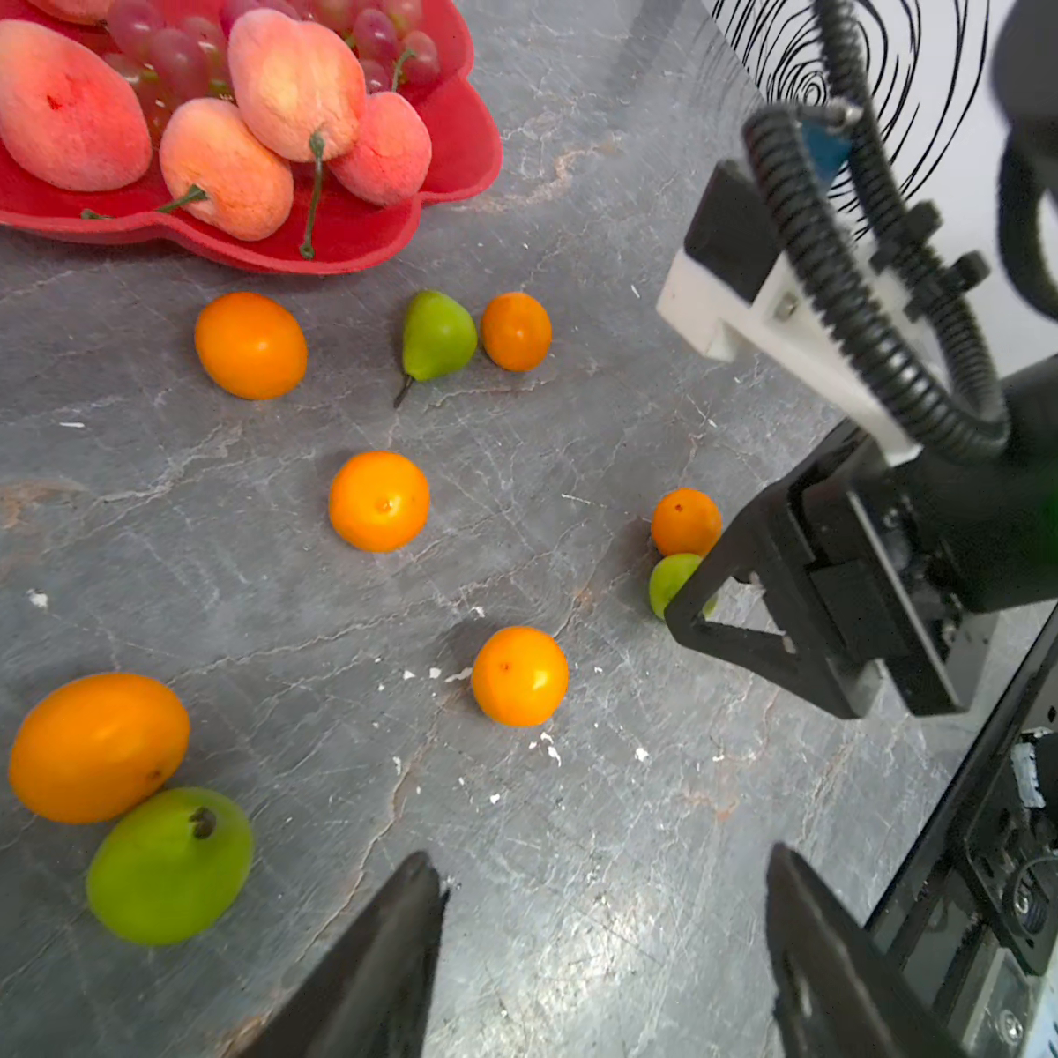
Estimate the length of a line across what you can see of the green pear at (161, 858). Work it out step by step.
Actual size: about 3.1 cm
Edges: (117, 824), (227, 909)
Size in the image = sqrt((227 - 117)^2 + (909 - 824)^2) = 139 px
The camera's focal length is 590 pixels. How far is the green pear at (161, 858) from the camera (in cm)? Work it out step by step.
Depth = focal length * actual size / size in the image = 590 * 3.1 / 139 = 13.2 cm
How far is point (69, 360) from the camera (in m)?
0.188
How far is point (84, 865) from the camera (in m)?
0.147
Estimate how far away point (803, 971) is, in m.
0.077
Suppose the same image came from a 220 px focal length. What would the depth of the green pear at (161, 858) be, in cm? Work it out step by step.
Depth = focal length * actual size / size in the image = 220 * 3.1 / 139 = 4.9 cm
